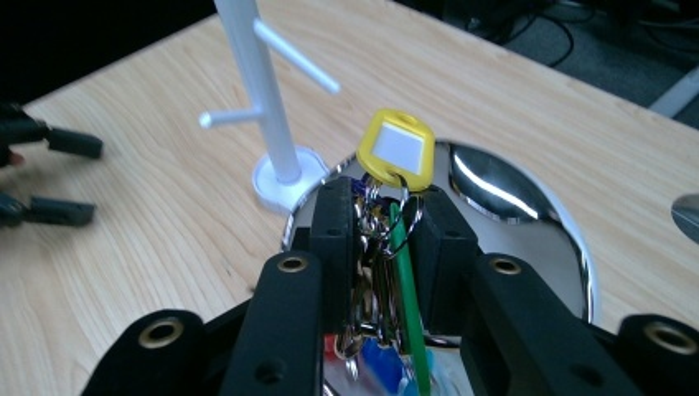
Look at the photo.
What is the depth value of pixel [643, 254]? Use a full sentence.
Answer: The distance between the camera and pixel [643, 254] comes out to 236 millimetres.
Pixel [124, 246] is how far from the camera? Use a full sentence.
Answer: The estimated depth of pixel [124, 246] from the camera is 275 millimetres.
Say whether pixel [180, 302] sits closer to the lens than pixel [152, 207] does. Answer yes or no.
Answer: Yes
